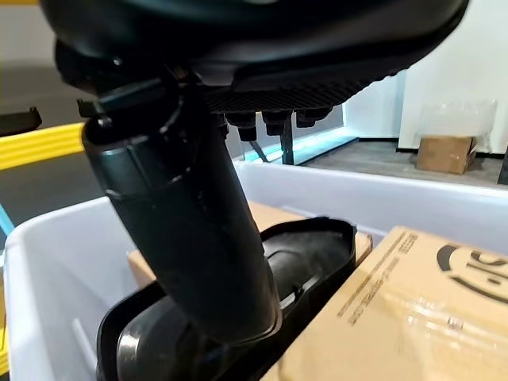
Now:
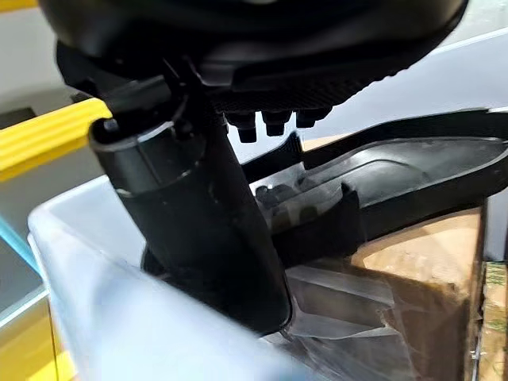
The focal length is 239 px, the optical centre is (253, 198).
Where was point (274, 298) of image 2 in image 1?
on the gripper
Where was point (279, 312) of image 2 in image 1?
on the gripper
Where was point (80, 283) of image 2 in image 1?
[27, 341]
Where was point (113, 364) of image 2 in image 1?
out of view
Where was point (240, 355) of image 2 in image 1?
out of view
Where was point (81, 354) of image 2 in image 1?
out of view
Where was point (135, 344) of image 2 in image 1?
out of view
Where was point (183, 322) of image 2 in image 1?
out of view
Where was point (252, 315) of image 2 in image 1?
on the gripper
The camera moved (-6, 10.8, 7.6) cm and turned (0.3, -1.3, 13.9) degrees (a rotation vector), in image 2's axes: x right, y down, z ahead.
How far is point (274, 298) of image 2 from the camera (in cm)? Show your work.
In image 1: it moves with the camera, so can't triangulate
Estimated depth ~ 8.3 cm
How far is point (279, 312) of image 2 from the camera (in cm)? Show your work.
In image 1: it moves with the camera, so can't triangulate
Estimated depth ~ 8.7 cm
